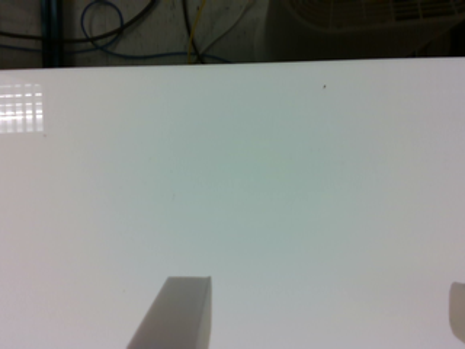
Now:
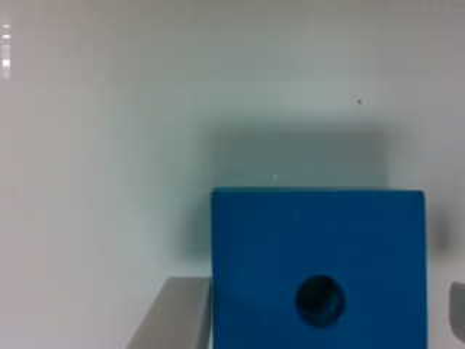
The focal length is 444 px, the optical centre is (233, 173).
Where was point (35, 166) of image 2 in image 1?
out of view
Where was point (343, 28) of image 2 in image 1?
[312, 320]
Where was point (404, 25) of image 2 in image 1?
[346, 317]
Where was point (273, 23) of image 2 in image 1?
[273, 319]
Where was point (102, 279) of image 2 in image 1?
out of view
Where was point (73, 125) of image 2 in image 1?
out of view
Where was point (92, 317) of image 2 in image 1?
out of view
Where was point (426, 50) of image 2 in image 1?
[358, 330]
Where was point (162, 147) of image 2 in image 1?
out of view
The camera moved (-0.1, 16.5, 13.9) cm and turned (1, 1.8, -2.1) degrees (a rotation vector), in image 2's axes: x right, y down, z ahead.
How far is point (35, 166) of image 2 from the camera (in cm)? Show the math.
In image 1: out of view, so can't triangulate
Depth ≈ 16.9 cm
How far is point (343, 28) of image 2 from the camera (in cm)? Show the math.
In image 1: (312, 320)
Lens distortion: small
Without the rotation = (312, 320) rotated by (-1, -1.8, 2.1) degrees = (293, 330)
Disparity in y = 330 − 28 = 302 px
Pixels from centre = 330 − 173 = 157 px
Depth = (focal length × move down − pixels from centre × move ahead) ÷ disparity = (444 × 16.5 − 157 × 13.9) ÷ 302 = (7326 − 2182.3) ÷ 302 = 5143.7 ÷ 302 = 17.0 cm
